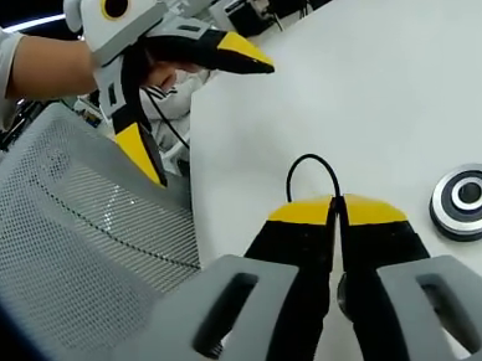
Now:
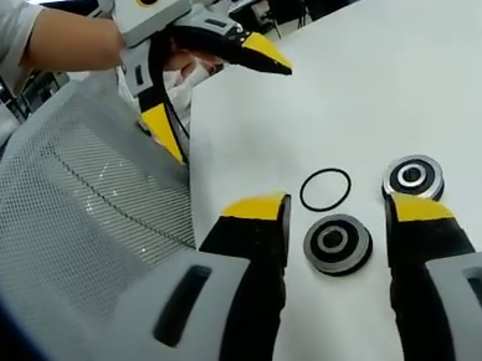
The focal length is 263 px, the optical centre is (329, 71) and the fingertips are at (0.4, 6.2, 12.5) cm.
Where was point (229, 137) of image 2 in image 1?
[227, 148]
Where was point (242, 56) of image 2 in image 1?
[220, 59]
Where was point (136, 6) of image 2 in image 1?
[104, 21]
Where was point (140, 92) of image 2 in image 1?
[114, 112]
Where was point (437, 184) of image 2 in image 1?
out of view
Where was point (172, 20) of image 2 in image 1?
[143, 31]
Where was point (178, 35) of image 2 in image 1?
[152, 46]
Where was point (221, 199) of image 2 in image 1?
[218, 219]
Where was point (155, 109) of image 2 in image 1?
[129, 130]
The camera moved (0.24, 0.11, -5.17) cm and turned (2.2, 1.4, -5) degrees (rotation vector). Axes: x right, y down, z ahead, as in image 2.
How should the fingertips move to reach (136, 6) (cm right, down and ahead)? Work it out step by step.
Match in image 1: (104, 21)
Lens distortion: too large to triangulate
Depth by eye: about 17.6 cm
Right of the camera: about -16.6 cm
Down from the camera: about -5.5 cm
From the fingertips = (right, down, depth) - fingertips = (-16.6, -5.5, 17.6) - (0.4, 6.2, 12.5) = (-17.0, -11.7, 5.1) cm
Would closing now pinch that exact spot? no
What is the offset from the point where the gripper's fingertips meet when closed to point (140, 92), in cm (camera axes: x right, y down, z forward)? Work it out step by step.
Match in image 1: (114, 112)
Lens distortion: too large to triangulate
Depth by eye: about 16.8 cm
Right of the camera: about -14.9 cm
Down from the camera: about 1.7 cm
From the fingertips = (right, down, depth) - fingertips = (-14.9, 1.7, 16.8) - (0.4, 6.2, 12.5) = (-15.3, -4.5, 4.3) cm
Would closing now pinch that exact spot? no
